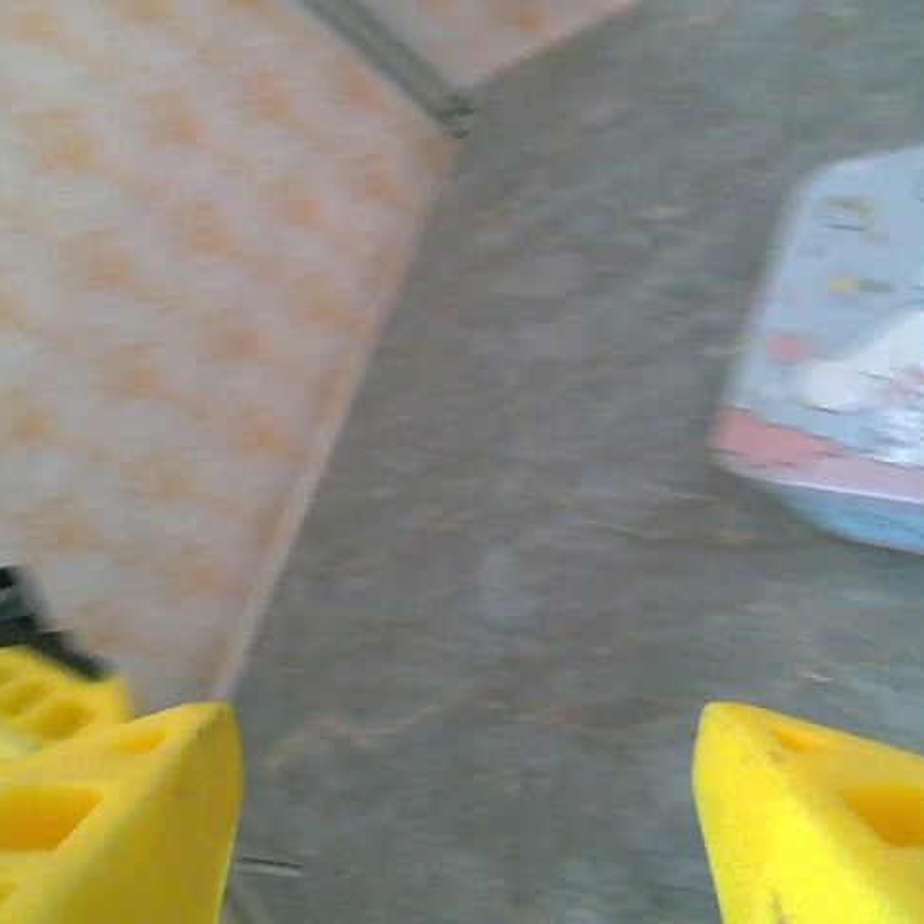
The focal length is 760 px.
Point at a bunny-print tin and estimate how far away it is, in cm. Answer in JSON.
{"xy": [901, 399], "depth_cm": 22.9}
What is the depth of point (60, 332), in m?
0.613
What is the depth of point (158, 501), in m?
0.671
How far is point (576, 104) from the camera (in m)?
0.582
